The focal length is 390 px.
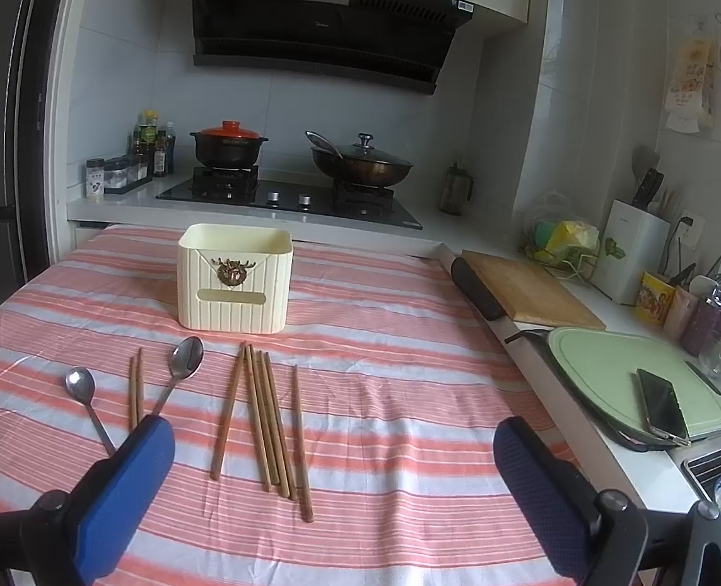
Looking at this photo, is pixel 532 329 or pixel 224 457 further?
pixel 532 329

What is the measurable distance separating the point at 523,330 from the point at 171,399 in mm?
506

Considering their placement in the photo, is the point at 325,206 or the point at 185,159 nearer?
the point at 325,206

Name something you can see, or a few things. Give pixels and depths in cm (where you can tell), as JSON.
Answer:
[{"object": "striped tablecloth", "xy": [403, 403], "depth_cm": 46.0}, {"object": "wooden board", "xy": [529, 286], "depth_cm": 72.6}, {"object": "phone", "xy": [662, 406]}, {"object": "cream utensil box", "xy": [234, 278], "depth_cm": 49.7}, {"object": "green cutting board", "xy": [629, 380], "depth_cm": 45.6}, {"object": "spoons", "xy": [81, 387], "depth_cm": 33.8}]

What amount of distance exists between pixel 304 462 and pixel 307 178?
1.242 m

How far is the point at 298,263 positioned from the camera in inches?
31.98

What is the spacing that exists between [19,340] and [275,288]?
0.393 m

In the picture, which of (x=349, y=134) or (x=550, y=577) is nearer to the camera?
(x=550, y=577)

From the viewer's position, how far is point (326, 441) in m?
0.382

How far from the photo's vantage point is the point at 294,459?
35.1 cm

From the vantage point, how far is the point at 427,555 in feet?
0.884

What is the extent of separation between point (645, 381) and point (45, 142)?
1314 mm

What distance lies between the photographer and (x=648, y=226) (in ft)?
2.461

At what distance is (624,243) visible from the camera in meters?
0.813

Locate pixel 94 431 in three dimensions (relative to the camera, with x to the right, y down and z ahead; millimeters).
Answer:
(-269, 141, 309)

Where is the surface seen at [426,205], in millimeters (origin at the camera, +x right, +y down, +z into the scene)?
(254, -330, 1436)

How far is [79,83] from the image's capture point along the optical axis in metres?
0.715

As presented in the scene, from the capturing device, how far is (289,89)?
1282mm
